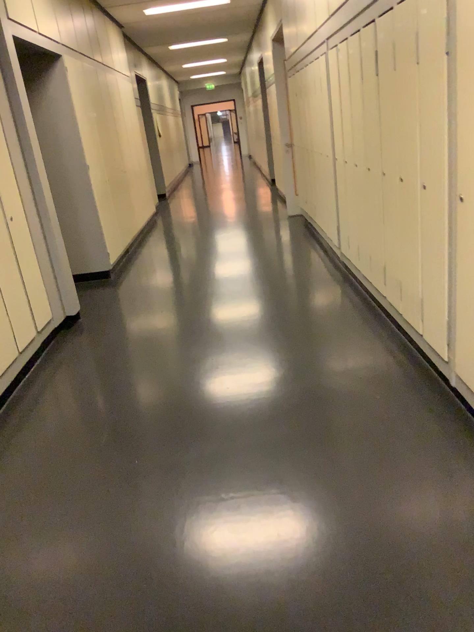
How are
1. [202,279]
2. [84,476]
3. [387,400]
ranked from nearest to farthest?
[84,476] < [387,400] < [202,279]

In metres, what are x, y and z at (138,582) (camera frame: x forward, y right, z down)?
(1.71, -0.32, 0.89)

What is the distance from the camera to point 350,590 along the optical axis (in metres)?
1.58

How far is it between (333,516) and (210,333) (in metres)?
1.96

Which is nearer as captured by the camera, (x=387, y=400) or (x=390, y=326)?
(x=387, y=400)

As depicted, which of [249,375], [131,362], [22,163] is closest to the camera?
[249,375]

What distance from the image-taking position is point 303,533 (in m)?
1.82

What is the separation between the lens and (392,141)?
277 centimetres

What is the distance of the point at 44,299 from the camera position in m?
3.79

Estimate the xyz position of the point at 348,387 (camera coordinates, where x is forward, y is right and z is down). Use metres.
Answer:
(2.73, 0.59, 0.41)

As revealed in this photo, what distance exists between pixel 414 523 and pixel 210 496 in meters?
0.77

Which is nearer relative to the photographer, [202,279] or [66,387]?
[66,387]

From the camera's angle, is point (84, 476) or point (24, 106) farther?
point (24, 106)

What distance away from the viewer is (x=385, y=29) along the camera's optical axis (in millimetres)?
2686

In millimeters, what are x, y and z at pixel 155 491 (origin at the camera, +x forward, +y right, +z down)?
(2141, -329, 745)

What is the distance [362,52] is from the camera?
3.10m

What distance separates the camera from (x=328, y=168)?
459 cm

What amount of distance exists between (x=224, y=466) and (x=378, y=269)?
71.0 inches

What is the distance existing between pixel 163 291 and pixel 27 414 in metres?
2.08

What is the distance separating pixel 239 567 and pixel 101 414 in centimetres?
132

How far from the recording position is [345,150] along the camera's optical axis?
3.83 meters

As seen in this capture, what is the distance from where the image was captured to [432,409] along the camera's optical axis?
2.45m

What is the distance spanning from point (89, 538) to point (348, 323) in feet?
7.26
